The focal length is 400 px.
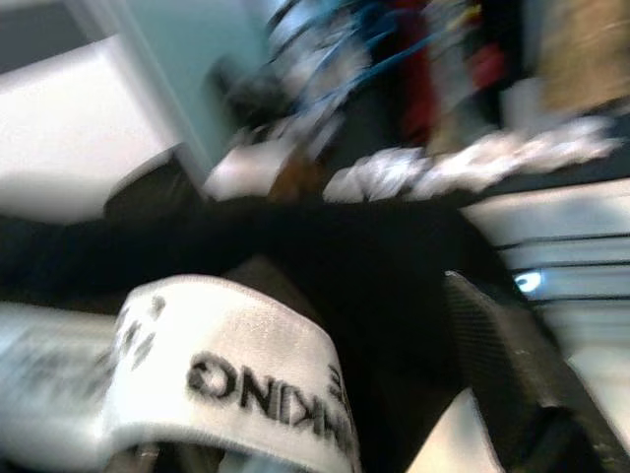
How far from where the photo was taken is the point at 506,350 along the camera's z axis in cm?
7.4

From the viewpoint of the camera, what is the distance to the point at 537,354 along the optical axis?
0.072 meters

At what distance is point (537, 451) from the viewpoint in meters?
0.070

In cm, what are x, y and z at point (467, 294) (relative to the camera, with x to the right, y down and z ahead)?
(3.6, 1.5, 9.4)

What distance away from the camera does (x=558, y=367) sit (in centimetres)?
7.2

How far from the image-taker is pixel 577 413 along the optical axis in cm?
6.3

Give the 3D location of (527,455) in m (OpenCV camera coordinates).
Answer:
(0.039, 0.041, 0.072)

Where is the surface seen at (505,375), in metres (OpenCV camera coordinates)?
(0.036, 0.027, 0.074)

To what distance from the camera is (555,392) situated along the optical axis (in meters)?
0.066

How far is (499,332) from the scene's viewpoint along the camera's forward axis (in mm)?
78

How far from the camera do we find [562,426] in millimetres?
64

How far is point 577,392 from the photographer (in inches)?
2.66
